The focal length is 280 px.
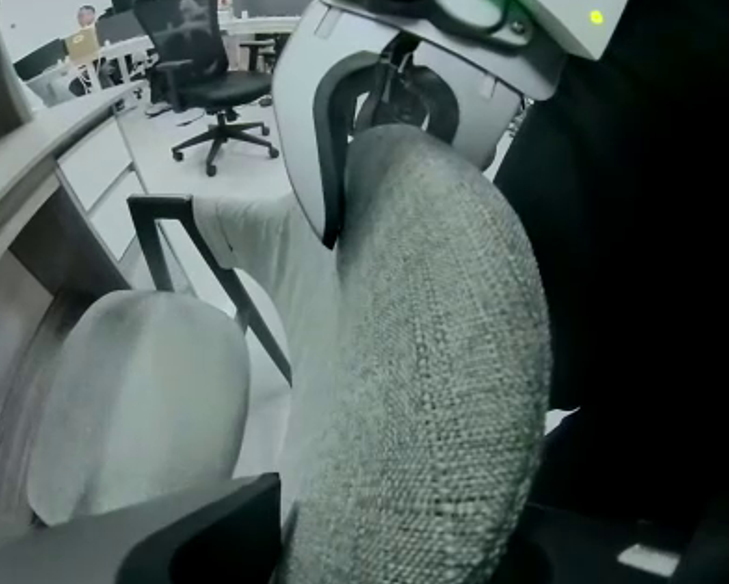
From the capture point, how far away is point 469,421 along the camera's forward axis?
0.064 meters

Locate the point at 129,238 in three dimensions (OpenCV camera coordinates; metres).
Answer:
(-0.591, -0.162, 0.586)

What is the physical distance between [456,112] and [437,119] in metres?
0.012

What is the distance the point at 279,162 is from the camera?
1690 millimetres

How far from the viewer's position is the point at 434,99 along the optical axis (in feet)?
0.406

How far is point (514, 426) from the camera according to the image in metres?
0.063

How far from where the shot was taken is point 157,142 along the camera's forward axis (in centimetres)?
181.7

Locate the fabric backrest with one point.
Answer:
[424, 426]

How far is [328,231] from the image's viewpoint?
0.144 metres

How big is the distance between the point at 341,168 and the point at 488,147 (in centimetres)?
6.8

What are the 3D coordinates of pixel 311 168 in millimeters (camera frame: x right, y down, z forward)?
(-23, -58, 127)

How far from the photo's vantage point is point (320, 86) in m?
0.109

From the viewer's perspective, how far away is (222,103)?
4.160ft

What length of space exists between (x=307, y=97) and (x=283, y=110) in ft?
0.040
